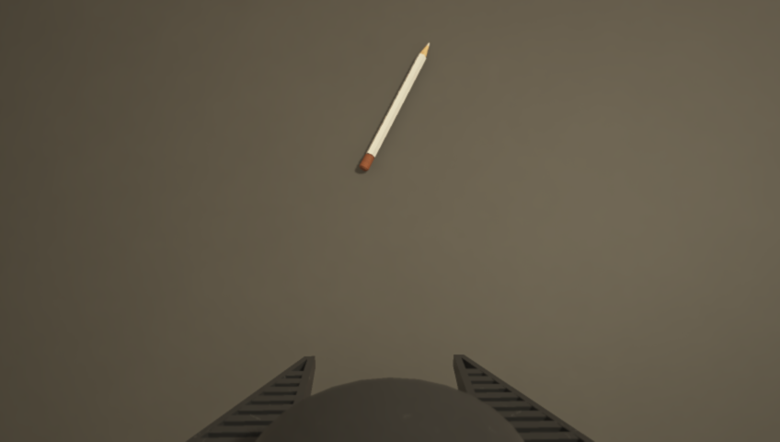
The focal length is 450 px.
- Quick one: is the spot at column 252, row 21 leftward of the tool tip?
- yes
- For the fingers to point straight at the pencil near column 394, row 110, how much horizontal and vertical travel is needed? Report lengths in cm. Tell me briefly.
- Slide 1.1 cm to the right and 6.6 cm up.
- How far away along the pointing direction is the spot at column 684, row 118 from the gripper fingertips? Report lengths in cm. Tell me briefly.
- About 20.2 cm, forward only.
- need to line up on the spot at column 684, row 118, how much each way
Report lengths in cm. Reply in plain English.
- 22.2 cm to the right and 6.1 cm up in the gripper frame.
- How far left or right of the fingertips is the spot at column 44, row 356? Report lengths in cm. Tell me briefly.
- 22.3 cm to the left, more or less.
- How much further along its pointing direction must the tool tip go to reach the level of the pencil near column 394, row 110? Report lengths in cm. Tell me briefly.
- I'd say 21.7 cm.
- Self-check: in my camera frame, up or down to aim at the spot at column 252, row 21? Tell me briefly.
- Go up.
